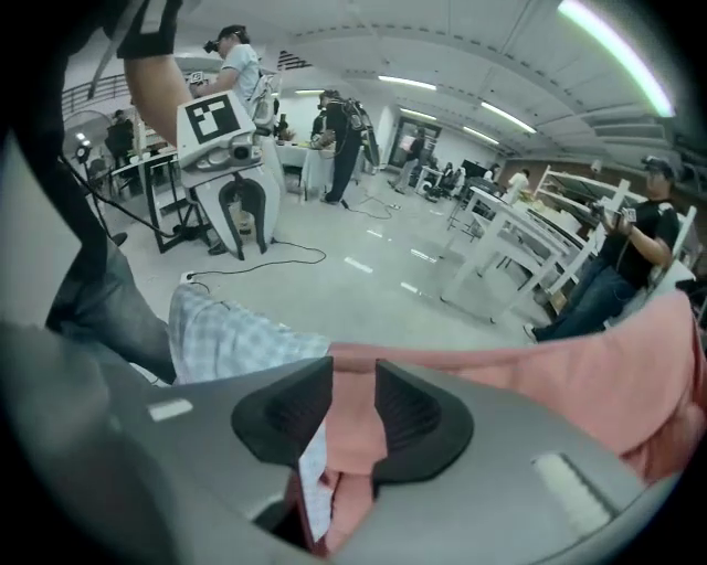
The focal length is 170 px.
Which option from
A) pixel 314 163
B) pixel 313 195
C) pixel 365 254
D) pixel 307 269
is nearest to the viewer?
pixel 307 269

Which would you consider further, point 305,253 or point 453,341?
point 305,253

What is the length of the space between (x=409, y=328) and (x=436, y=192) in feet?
13.39

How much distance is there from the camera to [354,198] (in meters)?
2.50

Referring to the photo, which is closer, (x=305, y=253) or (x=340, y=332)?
(x=340, y=332)

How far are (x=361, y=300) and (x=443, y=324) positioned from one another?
58.0cm

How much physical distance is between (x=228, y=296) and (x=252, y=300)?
6.36 inches

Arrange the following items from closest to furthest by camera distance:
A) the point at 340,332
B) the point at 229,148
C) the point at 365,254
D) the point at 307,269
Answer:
the point at 229,148
the point at 340,332
the point at 307,269
the point at 365,254

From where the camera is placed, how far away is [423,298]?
1.17 metres

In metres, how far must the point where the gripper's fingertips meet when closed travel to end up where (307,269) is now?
1.09

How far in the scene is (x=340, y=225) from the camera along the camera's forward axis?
1.72 m

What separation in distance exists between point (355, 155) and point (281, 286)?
180.6cm

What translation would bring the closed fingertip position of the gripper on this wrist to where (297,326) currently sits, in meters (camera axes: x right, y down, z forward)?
(-0.302, 0.200, 0.719)

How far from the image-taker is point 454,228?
8.291 feet

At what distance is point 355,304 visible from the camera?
101.3cm

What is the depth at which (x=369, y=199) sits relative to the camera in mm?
2607

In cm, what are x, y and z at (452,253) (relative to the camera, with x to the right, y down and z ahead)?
(114.4, -29.4, 182.7)

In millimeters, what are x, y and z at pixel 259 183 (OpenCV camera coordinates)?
(-123, -119, 176)

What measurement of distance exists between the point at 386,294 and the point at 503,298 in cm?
134.4

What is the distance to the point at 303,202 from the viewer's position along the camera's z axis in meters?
2.02

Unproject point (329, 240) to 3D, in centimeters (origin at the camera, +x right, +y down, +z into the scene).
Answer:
(-24.5, -34.3, 147.5)

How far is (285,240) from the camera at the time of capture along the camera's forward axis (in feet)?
4.41

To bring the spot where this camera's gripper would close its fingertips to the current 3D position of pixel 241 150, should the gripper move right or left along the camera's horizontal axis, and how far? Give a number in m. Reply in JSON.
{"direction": "left", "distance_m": 0.131}

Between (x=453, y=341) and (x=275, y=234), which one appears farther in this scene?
(x=275, y=234)

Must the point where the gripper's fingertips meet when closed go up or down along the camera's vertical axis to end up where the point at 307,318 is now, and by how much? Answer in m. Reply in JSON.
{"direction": "down", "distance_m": 0.169}

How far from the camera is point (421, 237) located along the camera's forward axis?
6.349 feet

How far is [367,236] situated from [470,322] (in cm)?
120.4
